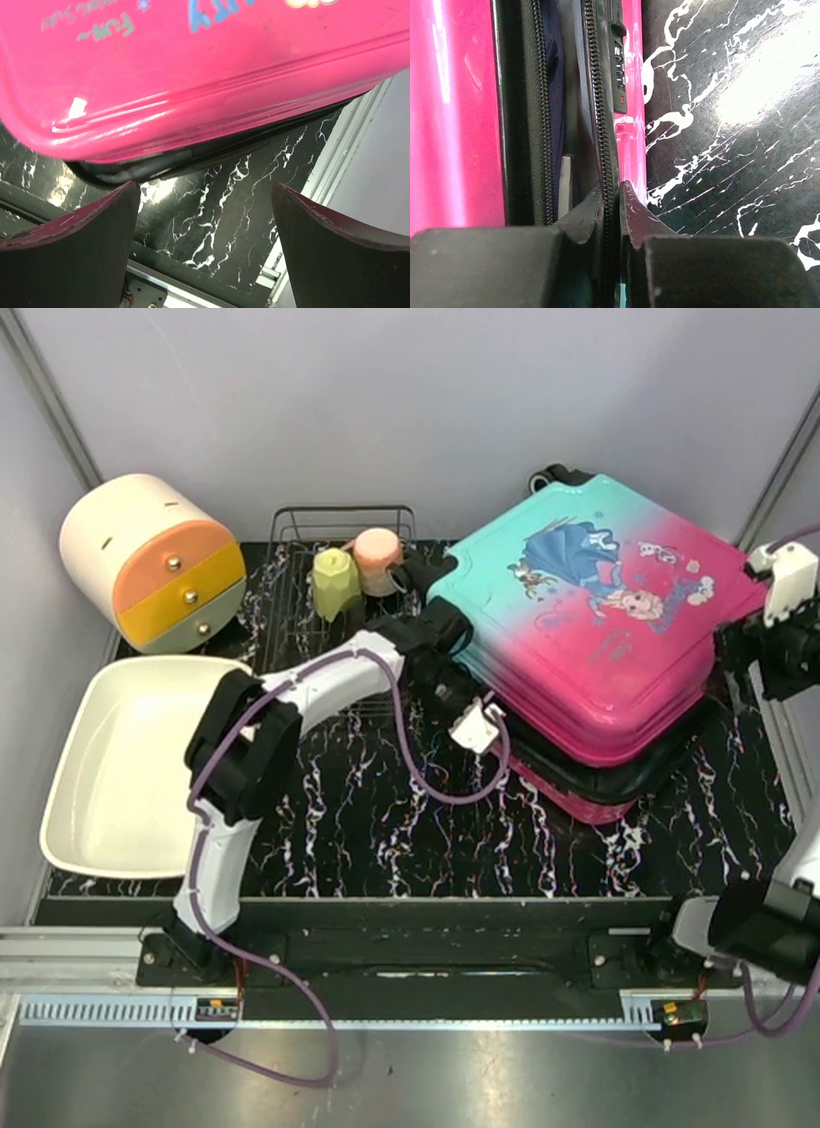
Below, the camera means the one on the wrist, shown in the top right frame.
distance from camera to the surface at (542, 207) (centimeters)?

12 cm.

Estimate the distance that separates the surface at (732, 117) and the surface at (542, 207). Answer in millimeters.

148 mm.

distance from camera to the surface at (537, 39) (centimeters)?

11 cm.

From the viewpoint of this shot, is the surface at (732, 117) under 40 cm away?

Yes.

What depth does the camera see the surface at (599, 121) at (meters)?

0.11 m.

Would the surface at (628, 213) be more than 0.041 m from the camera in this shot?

Yes.

